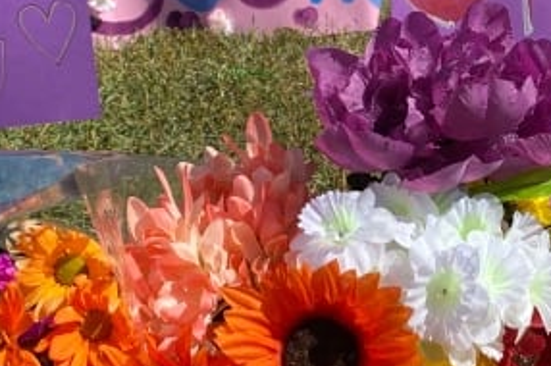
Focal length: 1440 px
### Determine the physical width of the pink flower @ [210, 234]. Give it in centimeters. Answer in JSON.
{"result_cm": 8.1}

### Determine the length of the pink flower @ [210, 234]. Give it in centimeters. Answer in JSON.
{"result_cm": 13.0}

